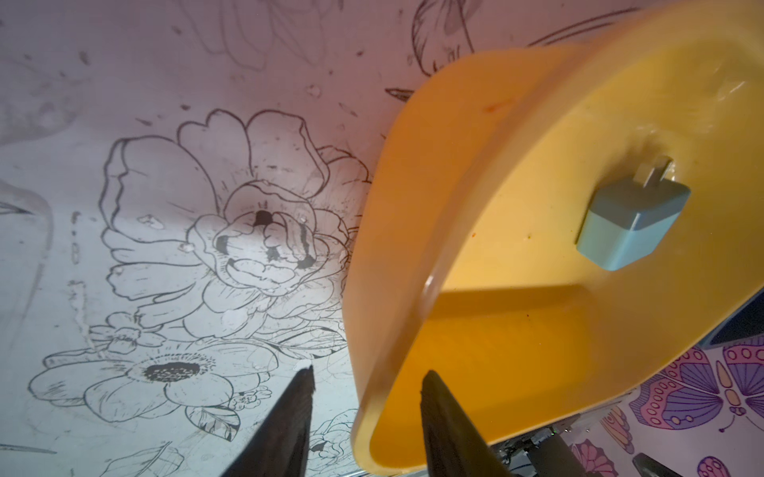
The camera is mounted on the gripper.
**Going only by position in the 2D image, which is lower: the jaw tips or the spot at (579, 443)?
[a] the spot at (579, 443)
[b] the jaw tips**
[a]

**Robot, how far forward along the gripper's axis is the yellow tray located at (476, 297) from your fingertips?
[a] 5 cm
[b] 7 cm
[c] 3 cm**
[b]

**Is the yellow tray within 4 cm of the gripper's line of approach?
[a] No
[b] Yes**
[a]

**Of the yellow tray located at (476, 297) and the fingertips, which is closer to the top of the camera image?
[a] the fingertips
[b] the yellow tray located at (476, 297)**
[b]

